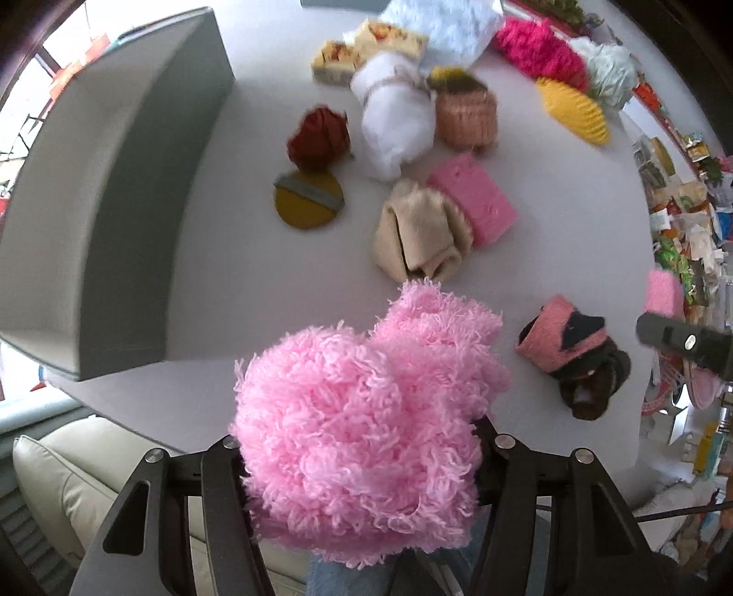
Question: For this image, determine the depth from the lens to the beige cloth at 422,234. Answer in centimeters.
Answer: 16.2 cm

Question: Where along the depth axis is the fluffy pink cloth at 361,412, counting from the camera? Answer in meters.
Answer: 0.066 m

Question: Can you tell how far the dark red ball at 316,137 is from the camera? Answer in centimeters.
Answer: 16.0 cm

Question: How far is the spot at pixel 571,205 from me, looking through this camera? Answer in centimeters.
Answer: 21.7 cm

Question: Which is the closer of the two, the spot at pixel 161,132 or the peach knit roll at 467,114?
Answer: the spot at pixel 161,132

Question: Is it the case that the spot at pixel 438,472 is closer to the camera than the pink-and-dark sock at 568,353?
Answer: yes

